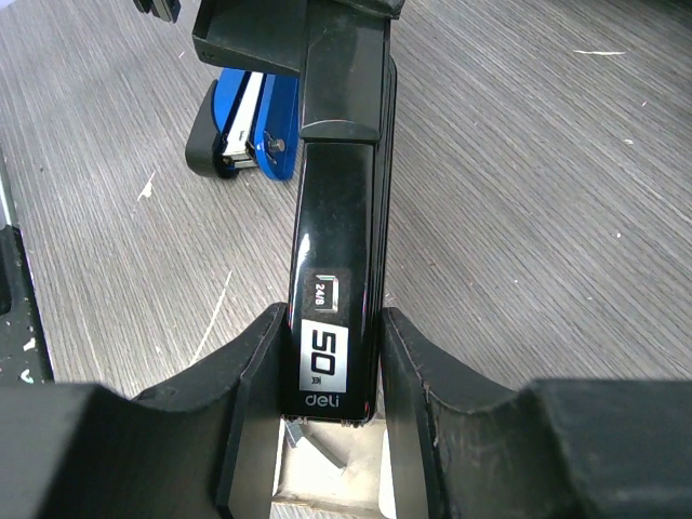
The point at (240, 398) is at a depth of 8 cm.
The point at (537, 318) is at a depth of 20 cm.
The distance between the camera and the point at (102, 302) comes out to 27 cm.
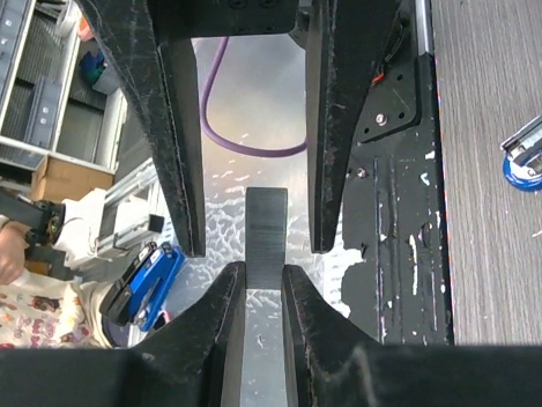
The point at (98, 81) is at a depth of 394 cm.
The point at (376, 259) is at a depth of 40 cm.
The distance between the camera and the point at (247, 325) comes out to 52 cm.
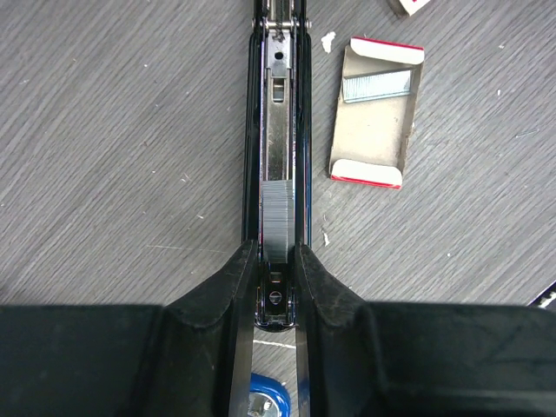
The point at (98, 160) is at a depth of 19 cm.
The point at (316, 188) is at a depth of 19 cm.
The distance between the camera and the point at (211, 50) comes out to 18 cm.
